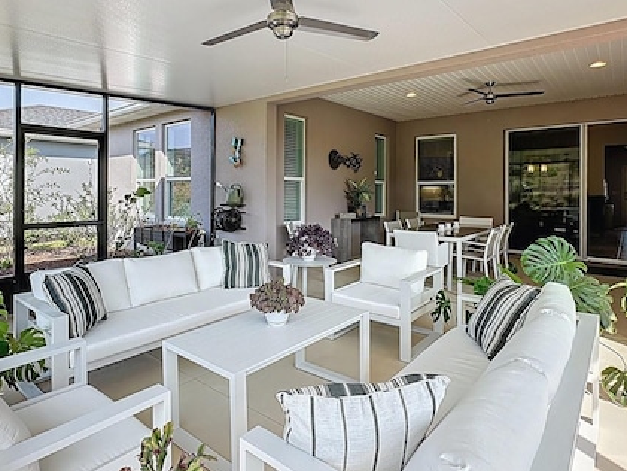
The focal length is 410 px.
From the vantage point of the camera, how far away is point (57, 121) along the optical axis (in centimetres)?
459

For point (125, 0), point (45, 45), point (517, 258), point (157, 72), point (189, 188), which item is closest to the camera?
point (125, 0)

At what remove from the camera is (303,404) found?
131 cm

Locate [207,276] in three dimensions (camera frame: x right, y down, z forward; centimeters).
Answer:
(-99, 36, 381)

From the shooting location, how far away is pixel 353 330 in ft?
13.5

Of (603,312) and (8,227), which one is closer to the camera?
(603,312)

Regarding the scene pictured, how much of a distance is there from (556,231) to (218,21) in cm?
712

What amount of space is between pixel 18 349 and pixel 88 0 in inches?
85.9

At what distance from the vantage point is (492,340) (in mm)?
2384

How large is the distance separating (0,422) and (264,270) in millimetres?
2701

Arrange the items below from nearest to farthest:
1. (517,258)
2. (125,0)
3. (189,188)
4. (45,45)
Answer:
(125,0)
(45,45)
(189,188)
(517,258)

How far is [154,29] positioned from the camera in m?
2.96

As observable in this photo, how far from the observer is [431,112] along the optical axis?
8008mm

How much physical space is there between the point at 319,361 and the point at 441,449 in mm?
2377

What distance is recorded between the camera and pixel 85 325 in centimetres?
267

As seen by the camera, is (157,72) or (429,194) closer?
(157,72)

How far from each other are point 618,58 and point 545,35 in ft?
6.62

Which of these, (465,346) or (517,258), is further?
(517,258)

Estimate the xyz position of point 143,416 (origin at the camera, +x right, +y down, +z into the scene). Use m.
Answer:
(-1.07, 1.11, 2.63)

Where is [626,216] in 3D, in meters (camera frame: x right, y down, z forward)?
(5.46, -0.39, 7.70)

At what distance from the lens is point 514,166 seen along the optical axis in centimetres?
787

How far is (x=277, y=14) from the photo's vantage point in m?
2.20

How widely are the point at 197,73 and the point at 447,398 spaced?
12.7 feet
